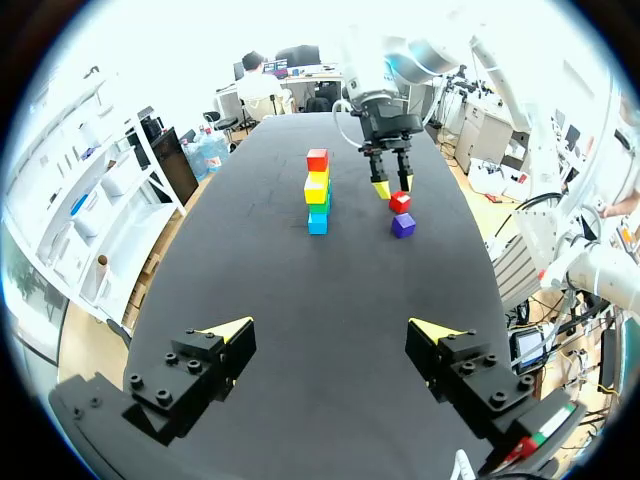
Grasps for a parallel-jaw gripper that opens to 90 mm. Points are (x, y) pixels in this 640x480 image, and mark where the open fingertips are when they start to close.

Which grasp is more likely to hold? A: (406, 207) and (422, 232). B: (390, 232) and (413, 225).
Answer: B

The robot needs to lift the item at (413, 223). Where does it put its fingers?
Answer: [[386, 230], [419, 232]]

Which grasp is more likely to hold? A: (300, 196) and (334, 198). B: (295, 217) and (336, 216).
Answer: A

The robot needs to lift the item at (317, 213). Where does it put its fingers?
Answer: [[296, 186], [335, 184]]

